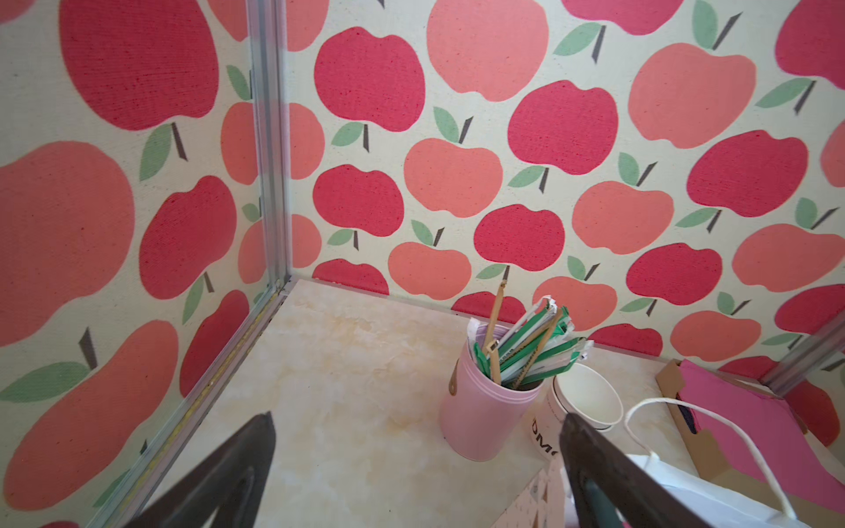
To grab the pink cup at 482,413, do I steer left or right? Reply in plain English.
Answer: I'd say right.
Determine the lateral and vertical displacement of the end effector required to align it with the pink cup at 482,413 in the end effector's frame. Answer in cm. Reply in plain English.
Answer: Move the gripper 8.9 cm to the right and 25.0 cm down.
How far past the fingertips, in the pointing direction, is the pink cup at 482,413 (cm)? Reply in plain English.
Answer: Approx. 19.4 cm.
